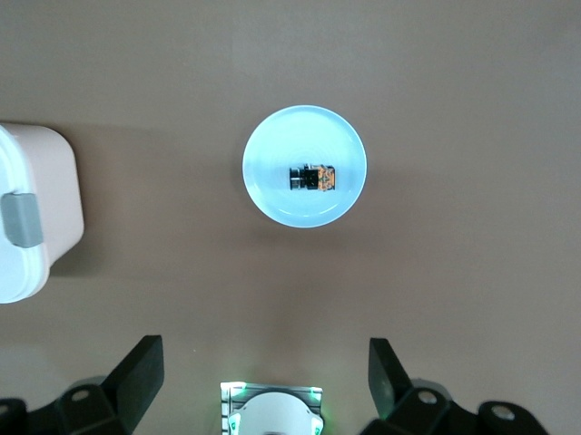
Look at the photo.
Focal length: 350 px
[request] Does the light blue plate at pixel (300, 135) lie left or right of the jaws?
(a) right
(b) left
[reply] (a) right
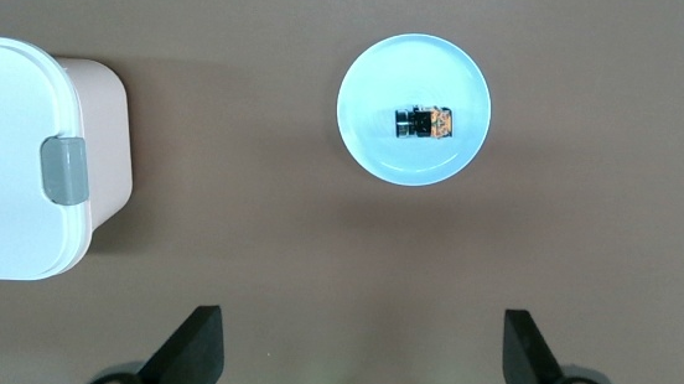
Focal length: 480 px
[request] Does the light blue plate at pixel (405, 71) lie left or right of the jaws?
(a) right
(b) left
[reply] (a) right
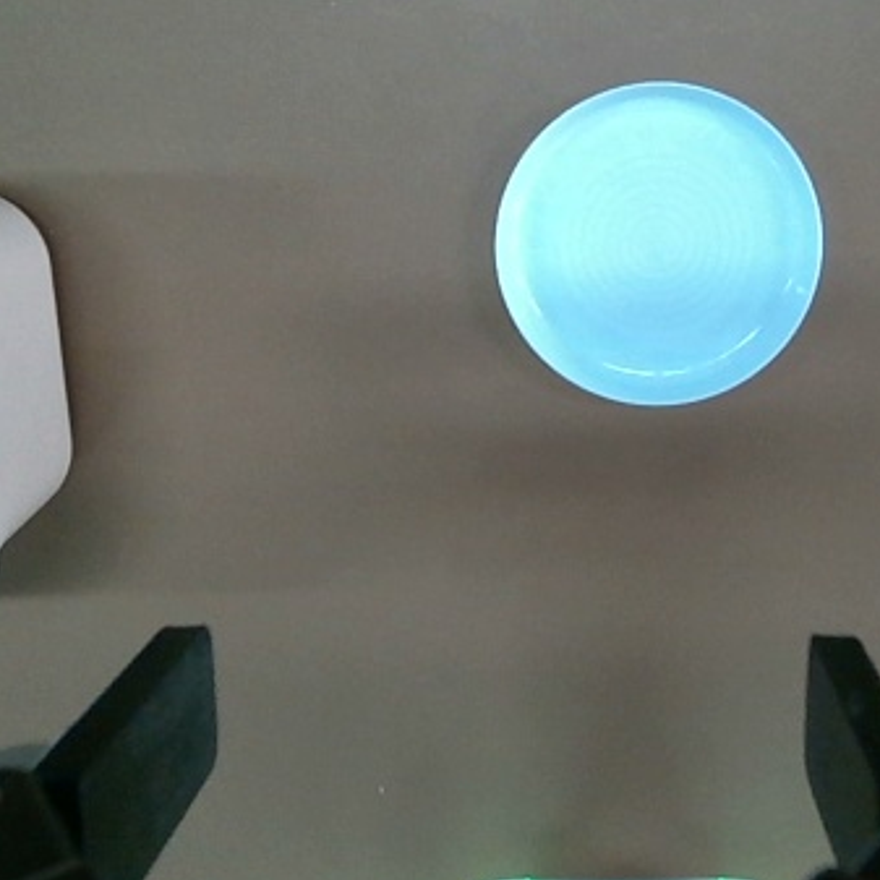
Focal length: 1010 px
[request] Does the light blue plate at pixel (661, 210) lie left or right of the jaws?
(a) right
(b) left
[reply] (a) right
